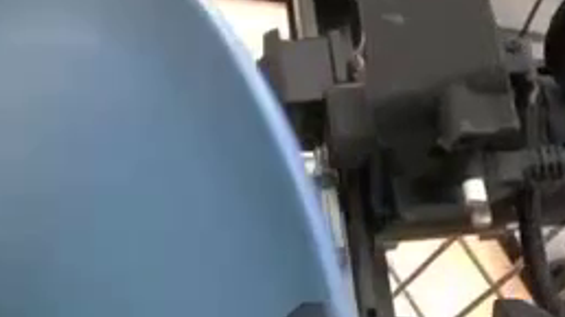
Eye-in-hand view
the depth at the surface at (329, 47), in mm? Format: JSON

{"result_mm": 222}

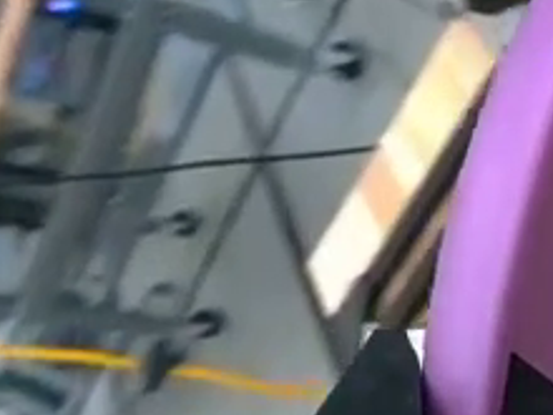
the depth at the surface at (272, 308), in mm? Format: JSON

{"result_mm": 2662}

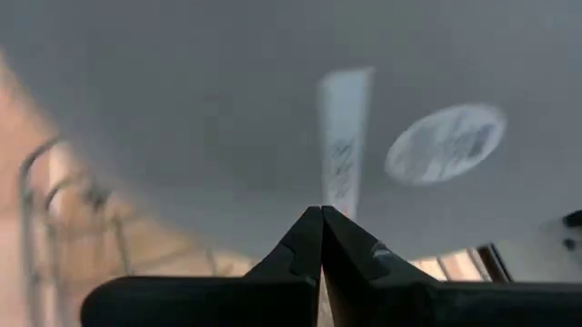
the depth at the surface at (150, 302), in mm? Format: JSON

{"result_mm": 35}

